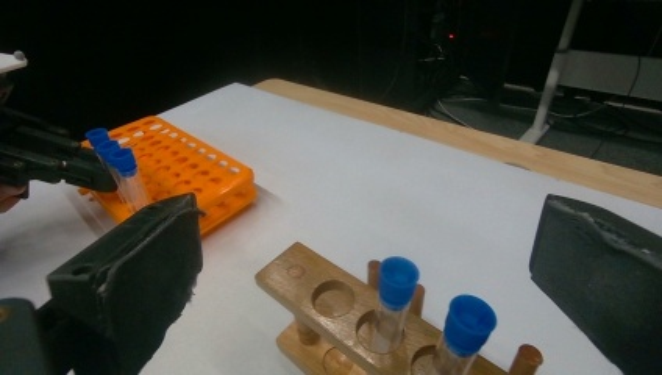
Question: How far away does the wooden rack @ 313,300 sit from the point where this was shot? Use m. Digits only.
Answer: 0.180

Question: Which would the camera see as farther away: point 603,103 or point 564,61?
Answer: point 603,103

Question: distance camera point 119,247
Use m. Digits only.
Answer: 0.061

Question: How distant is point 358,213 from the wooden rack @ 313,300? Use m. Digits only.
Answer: 0.182

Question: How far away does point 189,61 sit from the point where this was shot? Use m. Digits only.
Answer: 1.272

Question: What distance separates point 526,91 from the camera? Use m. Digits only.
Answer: 2.016

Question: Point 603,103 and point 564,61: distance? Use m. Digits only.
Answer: 0.584

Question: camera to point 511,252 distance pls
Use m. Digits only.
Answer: 0.297

